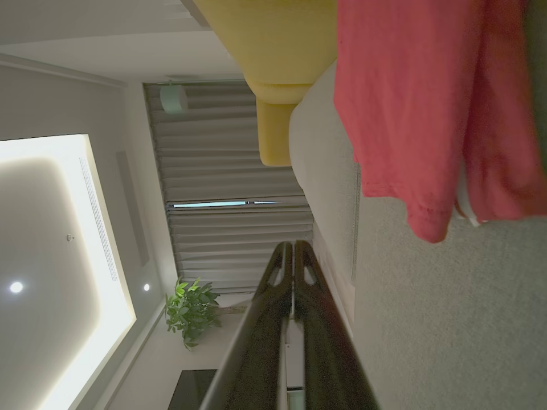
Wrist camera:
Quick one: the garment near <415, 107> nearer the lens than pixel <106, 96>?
yes
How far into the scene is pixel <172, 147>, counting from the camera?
Around 12.0 feet.
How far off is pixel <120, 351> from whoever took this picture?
I'd estimate 9.8 feet.
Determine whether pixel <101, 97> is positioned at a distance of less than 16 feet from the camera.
yes
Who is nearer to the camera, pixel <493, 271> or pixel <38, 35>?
That's pixel <493, 271>.
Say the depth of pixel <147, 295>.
Roughly 12.4 feet.
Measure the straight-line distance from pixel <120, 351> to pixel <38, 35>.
About 9.5 feet.
